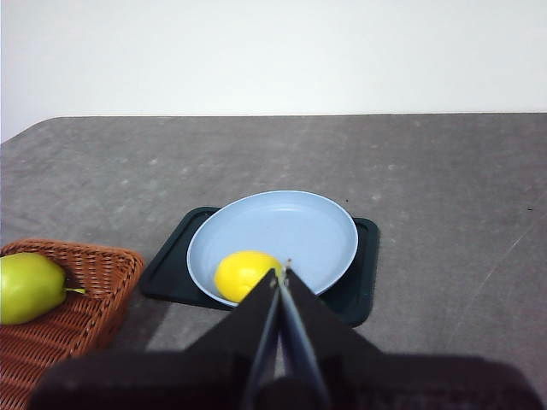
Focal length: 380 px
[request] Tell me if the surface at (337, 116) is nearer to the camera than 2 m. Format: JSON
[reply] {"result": true}
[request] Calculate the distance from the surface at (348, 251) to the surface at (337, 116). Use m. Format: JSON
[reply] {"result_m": 0.422}
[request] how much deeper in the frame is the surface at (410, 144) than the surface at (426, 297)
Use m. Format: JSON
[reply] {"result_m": 0.254}
